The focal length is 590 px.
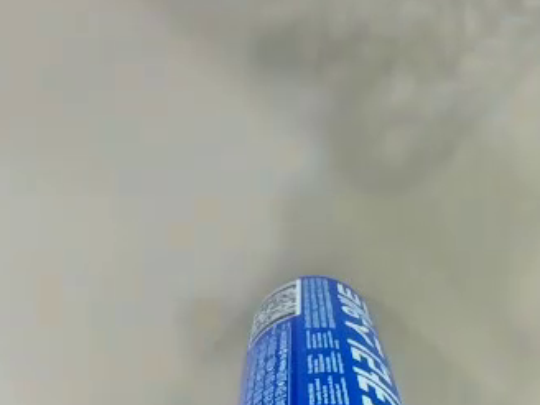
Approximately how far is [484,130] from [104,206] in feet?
0.557

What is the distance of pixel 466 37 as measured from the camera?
24.2cm

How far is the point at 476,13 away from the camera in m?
0.241

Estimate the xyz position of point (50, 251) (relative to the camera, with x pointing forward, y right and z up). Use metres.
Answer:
(0.265, -0.103, -0.020)

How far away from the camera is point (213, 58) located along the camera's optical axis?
0.252 meters

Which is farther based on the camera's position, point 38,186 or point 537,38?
point 38,186

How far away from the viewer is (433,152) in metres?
0.248

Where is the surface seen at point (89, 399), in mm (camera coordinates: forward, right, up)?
(271, -90, -93)

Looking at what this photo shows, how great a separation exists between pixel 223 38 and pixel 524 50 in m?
0.130

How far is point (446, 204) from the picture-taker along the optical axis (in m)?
0.249

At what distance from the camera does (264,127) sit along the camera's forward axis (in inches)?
9.94

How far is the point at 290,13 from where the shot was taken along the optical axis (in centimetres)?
24.7

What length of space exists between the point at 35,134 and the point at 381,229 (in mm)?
162

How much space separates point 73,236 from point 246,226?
3.16 inches

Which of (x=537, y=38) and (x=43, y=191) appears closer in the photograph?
(x=537, y=38)

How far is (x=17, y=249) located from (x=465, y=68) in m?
0.218

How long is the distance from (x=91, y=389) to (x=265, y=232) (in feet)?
0.377

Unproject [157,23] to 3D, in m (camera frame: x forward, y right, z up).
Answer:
(0.252, -0.049, 0.079)

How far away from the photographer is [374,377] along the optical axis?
0.479ft

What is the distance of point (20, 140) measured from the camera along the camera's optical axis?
0.261 meters
